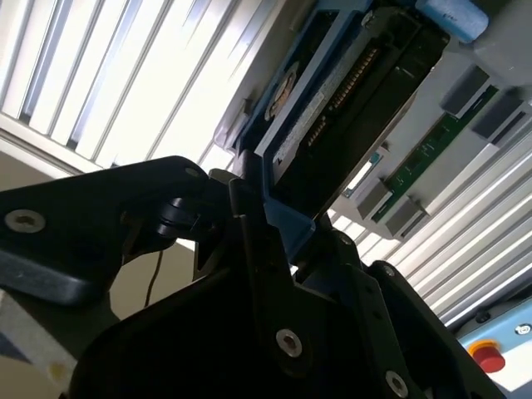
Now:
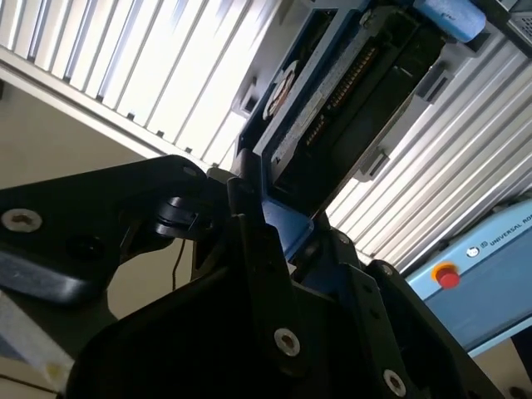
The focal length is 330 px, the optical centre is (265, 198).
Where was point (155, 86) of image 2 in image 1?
[105, 109]
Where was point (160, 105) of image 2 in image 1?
[112, 135]
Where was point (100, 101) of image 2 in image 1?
[26, 128]
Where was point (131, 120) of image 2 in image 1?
[73, 154]
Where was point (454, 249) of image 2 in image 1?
[498, 324]
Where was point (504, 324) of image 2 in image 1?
out of view
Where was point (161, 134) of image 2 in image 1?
hidden
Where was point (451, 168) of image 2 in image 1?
[503, 224]
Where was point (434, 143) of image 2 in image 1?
[484, 193]
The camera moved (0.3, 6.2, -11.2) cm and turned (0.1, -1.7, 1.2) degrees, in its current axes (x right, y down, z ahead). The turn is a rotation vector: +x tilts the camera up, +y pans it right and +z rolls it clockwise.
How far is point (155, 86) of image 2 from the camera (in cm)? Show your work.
Match in image 1: (105, 109)
Lens distortion: small
With the camera's turn undone = (105, 109) rotated by (-0.1, 1.7, -1.2) degrees = (115, 114)
Shift in x = 115 - 155 = -40 px
Pixels from centre = 115 - 265 = -150 px
Depth = (focal length * move right - pixels from centre * move ahead) / shift = (330 * 0.3 - (-150) * (-11.2)) / (-40) = (99 - 1680) / (-40) = -1581 / (-40) = 39.5 cm
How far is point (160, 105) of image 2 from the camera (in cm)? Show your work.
Match in image 1: (112, 135)
Lens distortion: small
With the camera's turn undone = (112, 135) rotated by (-0.1, 1.7, -1.2) degrees = (123, 139)
Shift in x = 123 - 160 = -37 px
Pixels from centre = 123 - 265 = -142 px
Depth = (focal length * move right - pixels from centre * move ahead) / shift = (330 * 0.3 - (-142) * (-11.2)) / (-37) = (99 - 1590.4) / (-37) = -1491.4 / (-37) = 40.3 cm
